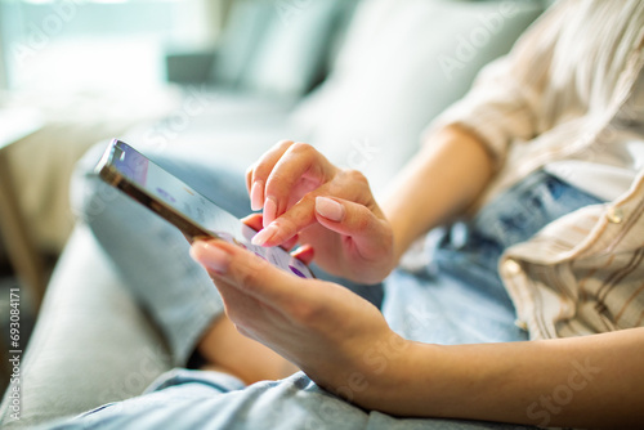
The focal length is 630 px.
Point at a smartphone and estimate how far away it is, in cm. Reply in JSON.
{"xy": [184, 204], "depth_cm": 36.1}
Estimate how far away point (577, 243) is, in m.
0.483
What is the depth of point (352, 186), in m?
0.443
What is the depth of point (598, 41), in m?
0.527
